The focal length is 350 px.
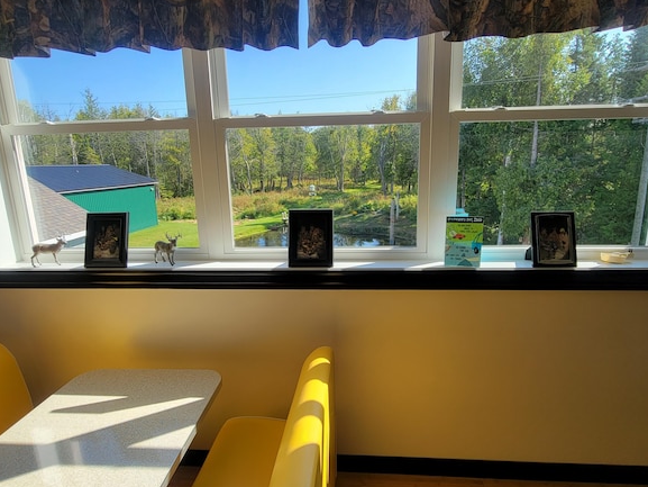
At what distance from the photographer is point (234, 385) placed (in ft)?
4.83

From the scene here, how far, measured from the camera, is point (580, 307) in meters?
1.32

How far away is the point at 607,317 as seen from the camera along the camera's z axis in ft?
4.34

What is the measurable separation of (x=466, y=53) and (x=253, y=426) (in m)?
1.61

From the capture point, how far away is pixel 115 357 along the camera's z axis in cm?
147

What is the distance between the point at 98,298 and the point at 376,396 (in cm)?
121

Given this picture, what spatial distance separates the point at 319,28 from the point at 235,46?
0.29 meters

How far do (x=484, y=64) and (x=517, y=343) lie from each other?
1.08 meters

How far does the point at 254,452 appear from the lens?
46.6 inches

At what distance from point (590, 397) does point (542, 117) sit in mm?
1113

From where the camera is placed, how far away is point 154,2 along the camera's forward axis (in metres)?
1.13

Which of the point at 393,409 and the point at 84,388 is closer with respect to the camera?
the point at 84,388

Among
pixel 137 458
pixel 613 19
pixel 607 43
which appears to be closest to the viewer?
pixel 137 458

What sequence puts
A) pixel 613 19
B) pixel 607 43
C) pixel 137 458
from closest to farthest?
1. pixel 137 458
2. pixel 613 19
3. pixel 607 43

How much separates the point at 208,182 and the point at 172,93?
1.24 feet

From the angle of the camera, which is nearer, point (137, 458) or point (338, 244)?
point (137, 458)

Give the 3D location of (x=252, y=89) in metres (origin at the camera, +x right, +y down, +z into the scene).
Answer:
(-0.29, -0.62, 1.39)

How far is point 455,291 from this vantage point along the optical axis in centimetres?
133

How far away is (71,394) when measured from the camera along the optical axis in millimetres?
1117

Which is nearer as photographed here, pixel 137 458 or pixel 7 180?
pixel 137 458

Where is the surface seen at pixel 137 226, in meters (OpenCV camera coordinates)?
(-0.83, -0.08, 1.54)

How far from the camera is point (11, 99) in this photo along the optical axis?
4.74ft

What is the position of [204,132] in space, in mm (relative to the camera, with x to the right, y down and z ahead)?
(-482, -451, 1402)
